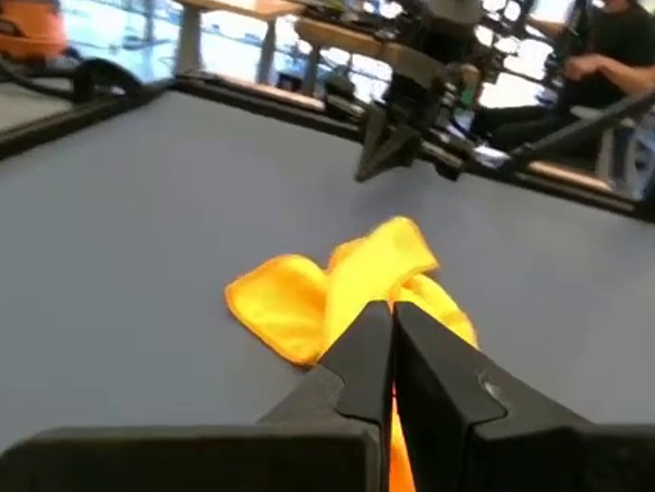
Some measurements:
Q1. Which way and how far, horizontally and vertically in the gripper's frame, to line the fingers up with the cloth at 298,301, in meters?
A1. 0.044 m to the left / 0.108 m down.

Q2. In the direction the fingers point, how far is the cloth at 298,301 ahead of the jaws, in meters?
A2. 0.223 m.

